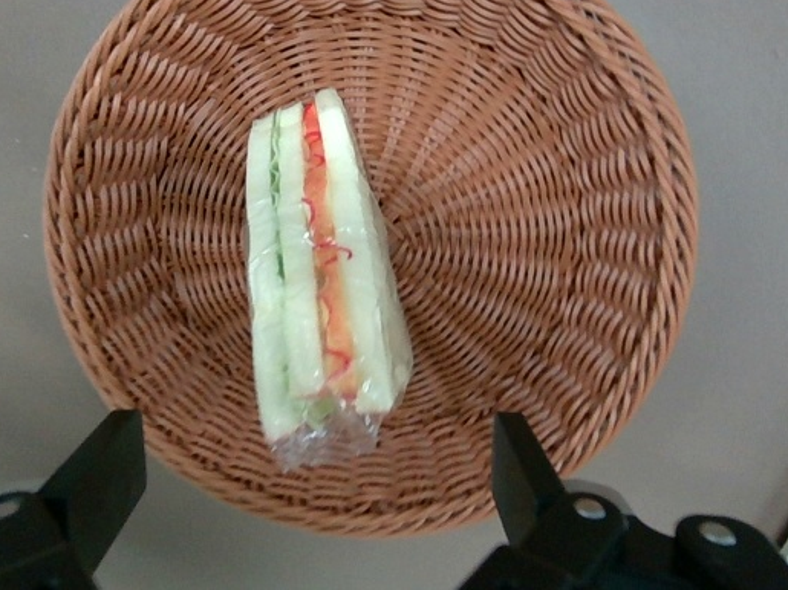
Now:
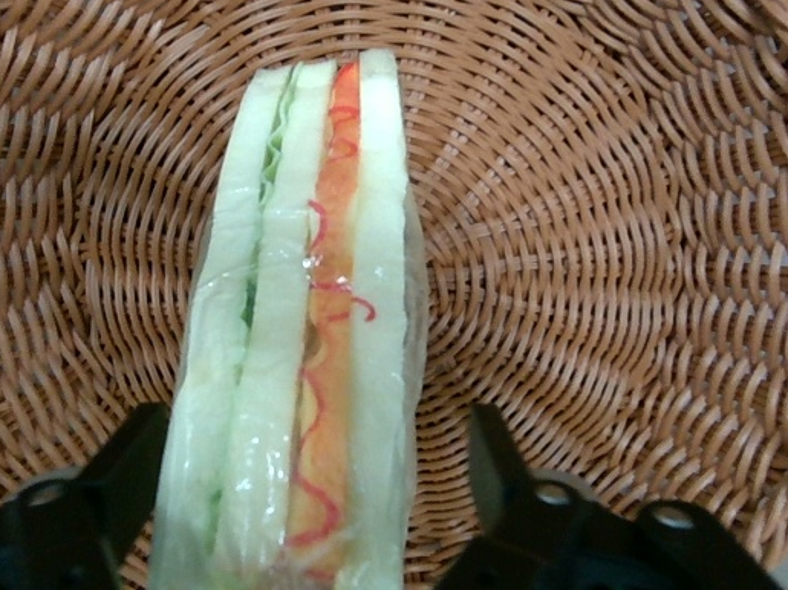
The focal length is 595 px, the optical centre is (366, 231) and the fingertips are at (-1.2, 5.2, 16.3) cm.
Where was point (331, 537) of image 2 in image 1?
[348, 373]
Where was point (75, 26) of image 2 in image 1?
[161, 85]
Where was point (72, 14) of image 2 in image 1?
[159, 78]
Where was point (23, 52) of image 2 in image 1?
[131, 107]
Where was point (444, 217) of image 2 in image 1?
[399, 186]
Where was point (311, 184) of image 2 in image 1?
[300, 187]
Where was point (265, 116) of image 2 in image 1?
[264, 151]
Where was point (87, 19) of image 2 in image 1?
[167, 80]
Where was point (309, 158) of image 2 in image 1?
[297, 171]
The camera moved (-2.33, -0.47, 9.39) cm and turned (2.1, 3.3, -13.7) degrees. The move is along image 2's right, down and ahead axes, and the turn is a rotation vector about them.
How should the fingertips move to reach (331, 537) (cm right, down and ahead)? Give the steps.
Same point in image 1: (348, 373)
Lens distortion: small
Without the rotation = (348, 373) rotated by (-2.1, -3.3, 13.7) degrees = (277, 384)
Disparity in y = 384 − 537 = -153 px
Pixels from centre = 384 − 231 = 153 px
Depth = (focal length × move down − pixels from centre × move ahead) / disparity = (595 × (-0.47) − 153 × 9.39) / (-153) = (-279.65 − 1436.67) / (-153) = -1716.32 / (-153) = 11.2 cm
Right of the camera = (x − centre x) × depth / focal length = (331 − 366) × 11.2 / 595 = -0.7 cm
Down from the camera = (y − centre y) × depth / focal length = (537 − 231) × 11.2 / 595 = 5.8 cm
From the fingertips = (right, down, depth) − fingertips = (-0.7, 5.8, 11.2) − (-1.2, 5.2, 16.3) = (0.5, 0.6, -5.1) cm
Between the fingers? no
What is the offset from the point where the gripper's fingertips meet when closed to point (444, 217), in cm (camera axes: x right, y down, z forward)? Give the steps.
Same point in image 1: (399, 186)
Lens distortion: small
Without the rotation = (399, 186) rotated by (-2.1, -3.3, 13.7) degrees = (372, 213)
Disparity in x = 372 − 444 = -72 px
Pixels from centre = 372 − 366 = 6 px
Depth = (focal length × move right − pixels from centre × move ahead) / disparity = (595 × (-2.33) − 6 × 9.39) / (-72) = (-1386.35 − 56.34) / (-72) = -1442.69 / (-72) = 20.0 cm
Right of the camera = (x − centre x) × depth / focal length = (444 − 366) × 20.0 / 595 = 2.6 cm
Down from the camera = (y − centre y) × depth / focal length = (217 − 231) × 20.0 / 595 = -0.5 cm
From the fingertips = (right, down, depth) − fingertips = (2.6, -0.5, 20.0) − (-1.2, 5.2, 16.3) = (3.8, -5.7, 3.7) cm
Between the fingers? no
